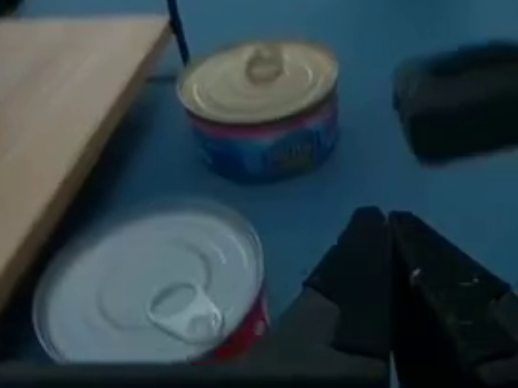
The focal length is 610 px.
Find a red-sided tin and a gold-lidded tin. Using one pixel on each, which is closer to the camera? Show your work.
Red-sided tin: pixel (151, 291), depth ≈ 22.8 cm
Gold-lidded tin: pixel (255, 91), depth ≈ 31.6 cm
Comparison: 22.8 < 31.6
Closer: red-sided tin
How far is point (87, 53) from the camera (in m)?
0.358
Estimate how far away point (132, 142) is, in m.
0.356
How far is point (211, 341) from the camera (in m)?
0.208
